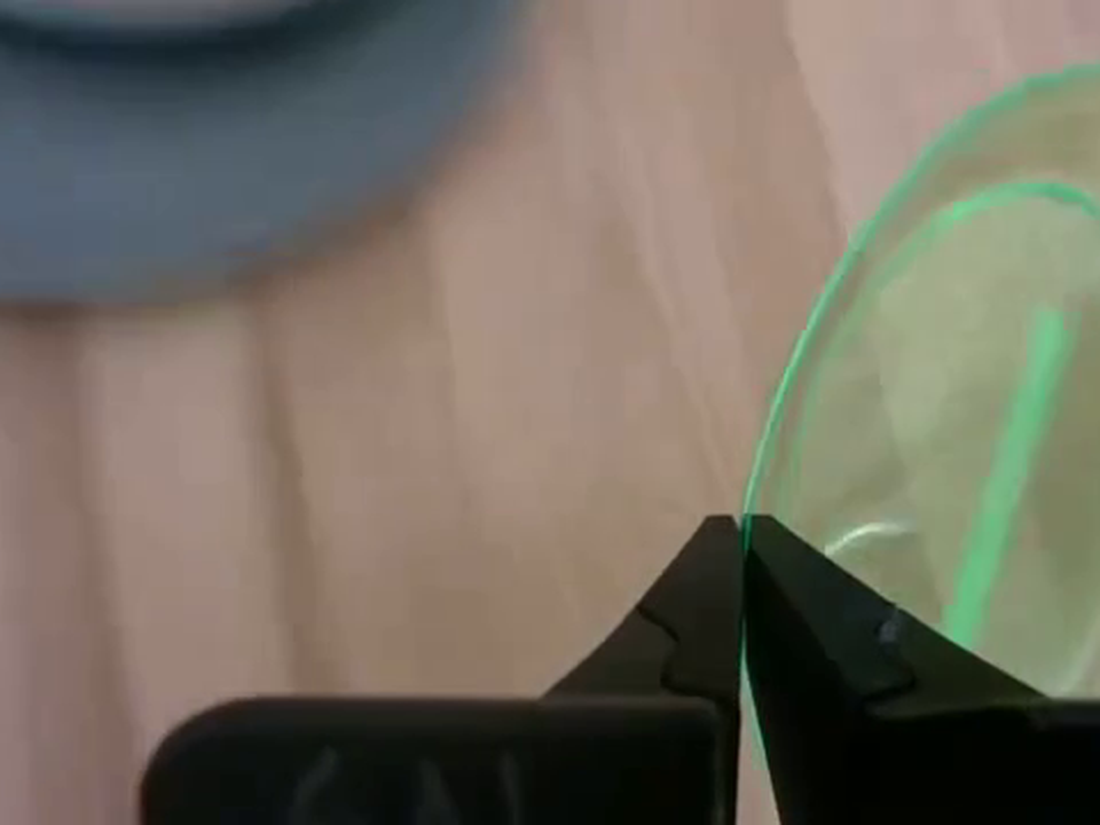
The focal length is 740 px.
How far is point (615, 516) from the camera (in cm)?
20.8
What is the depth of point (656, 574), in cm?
20.9
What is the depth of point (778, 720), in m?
0.08
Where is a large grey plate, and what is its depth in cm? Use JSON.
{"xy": [134, 168], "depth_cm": 18.6}
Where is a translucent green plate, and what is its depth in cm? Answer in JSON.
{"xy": [1009, 448], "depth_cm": 23.9}
